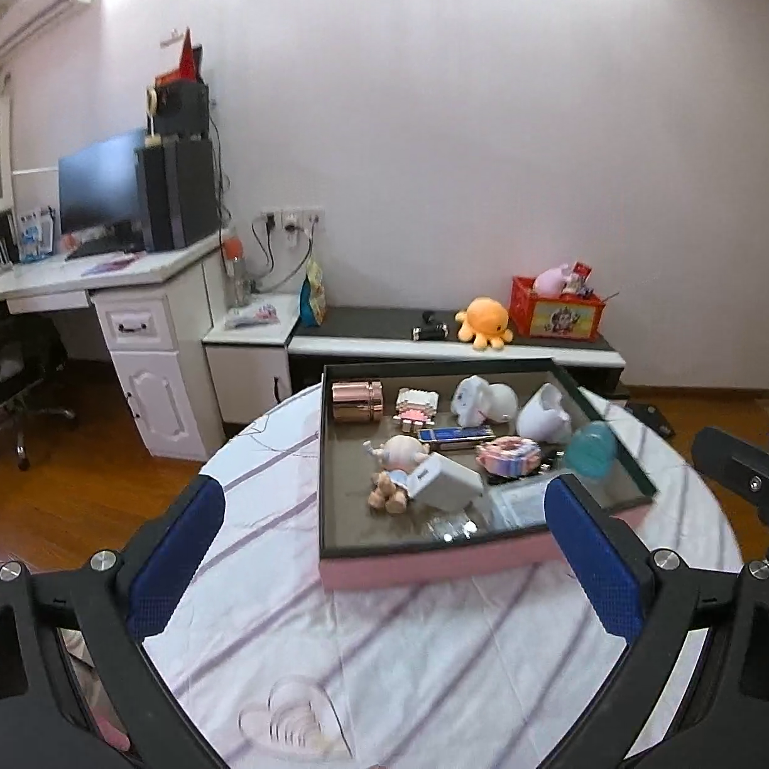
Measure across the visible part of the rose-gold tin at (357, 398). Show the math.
Actual size ≈ 4.3 cm
Edges: (357, 381), (357, 422)
Size in the image = 422 − 381 = 41 px
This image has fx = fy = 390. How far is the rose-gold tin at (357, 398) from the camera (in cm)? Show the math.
Depth = focal length × actual size / size in the image = 390 × 4.3 / 41 = 40.9 cm
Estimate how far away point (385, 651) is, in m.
0.21
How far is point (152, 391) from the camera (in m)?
1.13
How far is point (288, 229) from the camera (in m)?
1.37
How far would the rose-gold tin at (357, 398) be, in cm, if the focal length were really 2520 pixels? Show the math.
Depth = focal length × actual size / size in the image = 2520 × 4.3 / 41 = 264.3 cm
